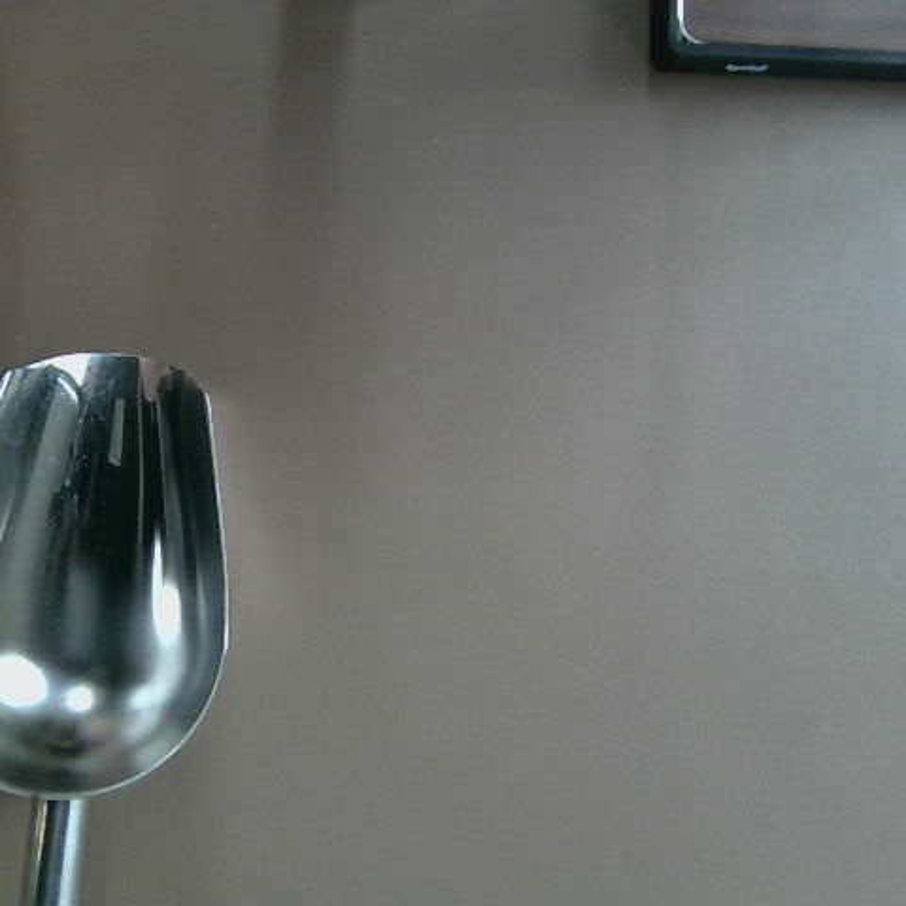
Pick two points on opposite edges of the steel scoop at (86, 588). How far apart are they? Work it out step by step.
Physical size ≈ 14.8 cm
Opposite edges: (24, 796), (154, 364)
Size in the image = √((154 − 24)² + (796 − 364)²) = 451 px
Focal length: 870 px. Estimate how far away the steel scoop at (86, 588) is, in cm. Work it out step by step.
Distance = focal length × physical size ÷ size in the image = 870 × 14.8 ÷ 451 = 28.5 cm
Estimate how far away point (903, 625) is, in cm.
34.6
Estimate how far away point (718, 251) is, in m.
0.337
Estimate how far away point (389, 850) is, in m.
0.329
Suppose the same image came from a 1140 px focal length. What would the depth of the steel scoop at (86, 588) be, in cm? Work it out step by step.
Distance = focal length × physical size ÷ size in the image = 1140 × 14.8 ÷ 451 = 37.4 cm
